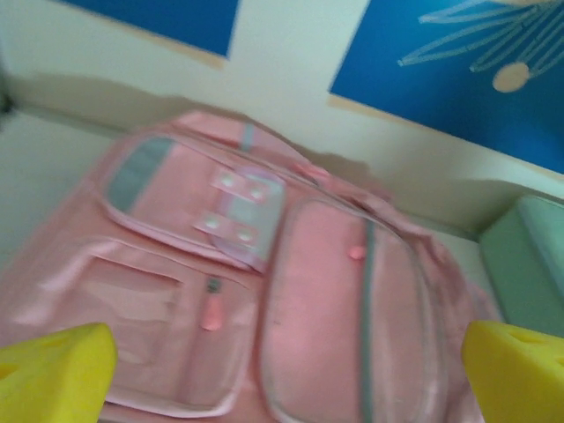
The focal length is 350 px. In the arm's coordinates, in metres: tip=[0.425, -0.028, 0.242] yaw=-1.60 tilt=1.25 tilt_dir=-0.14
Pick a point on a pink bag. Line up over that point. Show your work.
Pink bag: at (265, 291)
Spot straight below the gripper: below the image
Offset right in the image ≈ 0.037 m
Offset up in the image ≈ 0.120 m
Image right, in the arm's axes = (cos(yaw), sin(yaw)) = (cos(-1.60), sin(-1.60)) = (-0.029, -1.000)
Image up, in the arm's axes = (-sin(yaw), cos(yaw)) = (1.000, -0.029)
Move = offset right · image right + offset up · image up = 0.037 · (-0.029, -1.000) + 0.120 · (1.000, -0.029) = (0.119, -0.040) m
New position = tip + move = (0.425, -0.028) + (0.119, -0.040) = (0.544, -0.068) m
Distance to move = √(0.119² + (-0.040)²) = 0.126 m
Lined up already (within 0.02 m)? 0.126 ≥ 0.02, so no
